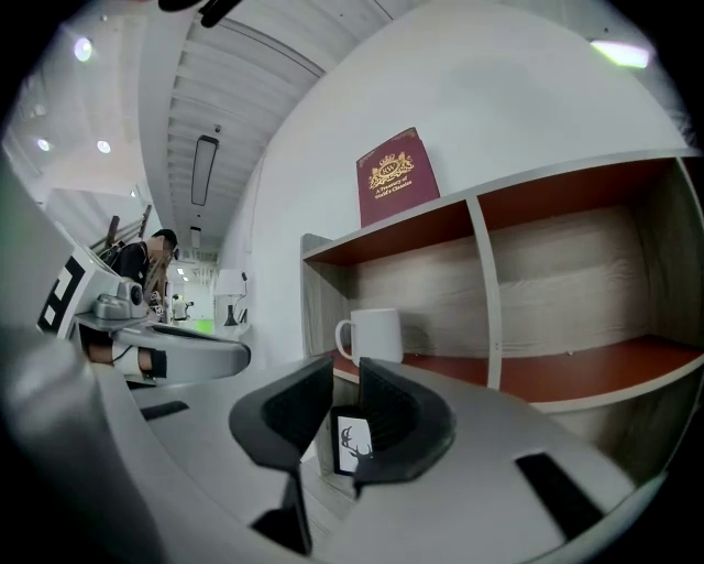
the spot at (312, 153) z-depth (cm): 64
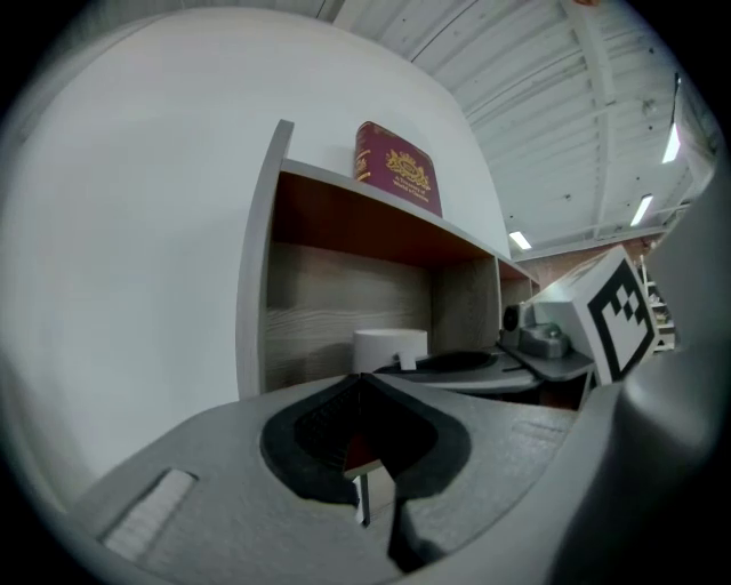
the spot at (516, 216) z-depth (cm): 256
